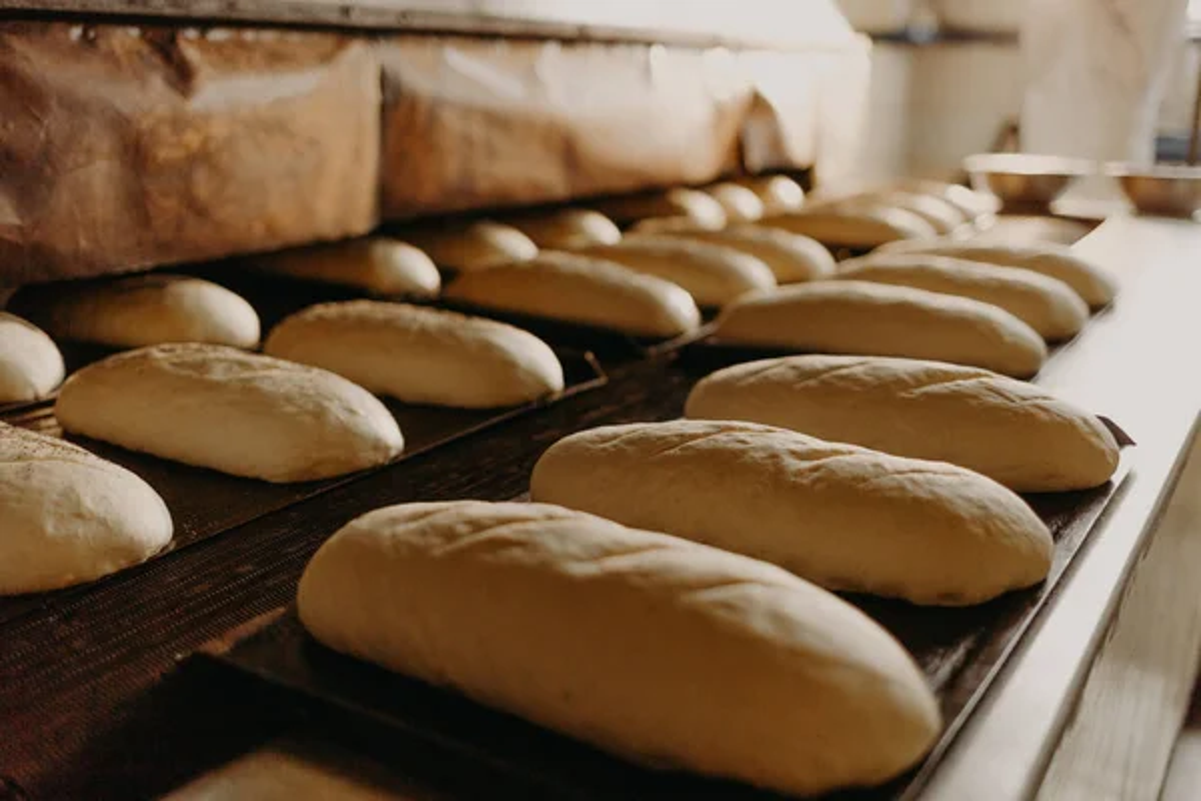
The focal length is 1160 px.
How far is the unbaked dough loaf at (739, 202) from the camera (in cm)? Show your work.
Edges: (706, 189), (763, 214)
Actual size ≈ 20.7 cm
Apparent size = √((763 − 706)² + (214 − 189)²) = 62 px
Depth = focal length × actual size ÷ apparent size = 1160 × 20.7 ÷ 62 = 387.3 cm
